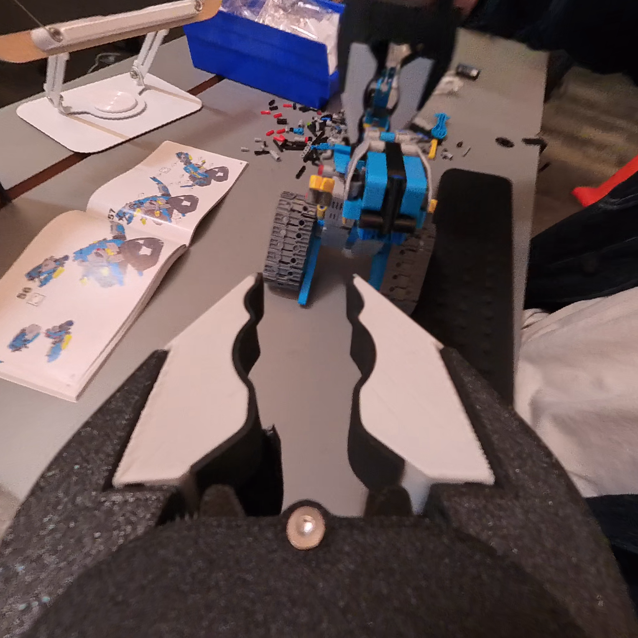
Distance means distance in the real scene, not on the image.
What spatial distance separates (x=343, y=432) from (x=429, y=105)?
26.44 inches

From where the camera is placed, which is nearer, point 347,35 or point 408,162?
point 408,162

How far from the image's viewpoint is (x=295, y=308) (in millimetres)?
349

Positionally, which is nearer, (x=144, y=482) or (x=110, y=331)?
(x=144, y=482)

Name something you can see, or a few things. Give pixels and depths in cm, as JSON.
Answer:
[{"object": "white stand", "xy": [113, 99], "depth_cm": 50.0}, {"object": "black perforated mat", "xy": [473, 255], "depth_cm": 39.8}, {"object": "open instruction booklet", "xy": [91, 268], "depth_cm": 32.1}, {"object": "grey table", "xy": [17, 420], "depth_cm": 25.3}, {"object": "blue bin", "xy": [265, 51], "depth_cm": 54.4}]

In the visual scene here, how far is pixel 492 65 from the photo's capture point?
84.9 centimetres

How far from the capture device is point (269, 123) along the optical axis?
0.54m

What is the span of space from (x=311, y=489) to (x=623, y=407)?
0.765 ft

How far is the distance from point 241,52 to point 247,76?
1.40 inches

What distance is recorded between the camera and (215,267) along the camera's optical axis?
1.193ft

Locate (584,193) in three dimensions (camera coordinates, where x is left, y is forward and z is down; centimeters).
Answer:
(-140.8, 181.2, -67.2)

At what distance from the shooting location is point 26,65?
1.72 meters

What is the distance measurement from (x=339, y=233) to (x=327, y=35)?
505 millimetres

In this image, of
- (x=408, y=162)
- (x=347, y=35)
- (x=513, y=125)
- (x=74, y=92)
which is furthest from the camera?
(x=513, y=125)

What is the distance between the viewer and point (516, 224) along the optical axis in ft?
1.58

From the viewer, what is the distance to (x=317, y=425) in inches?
11.26

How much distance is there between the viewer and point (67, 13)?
336 millimetres

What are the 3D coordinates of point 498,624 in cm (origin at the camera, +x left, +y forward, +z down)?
(-2.2, 4.4, 3.8)
